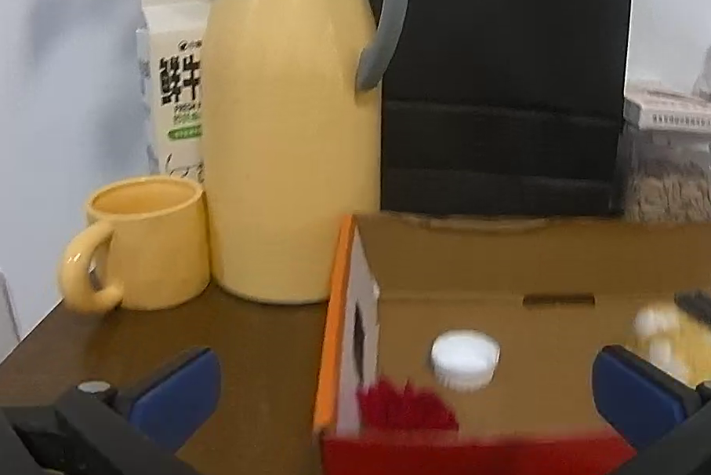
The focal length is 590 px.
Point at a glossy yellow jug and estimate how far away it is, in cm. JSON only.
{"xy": [294, 121], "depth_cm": 38.6}
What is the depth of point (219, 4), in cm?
38.0
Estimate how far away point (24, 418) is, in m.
0.080
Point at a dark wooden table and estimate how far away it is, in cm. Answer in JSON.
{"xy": [253, 334], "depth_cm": 39.1}
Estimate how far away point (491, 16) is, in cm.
50.6
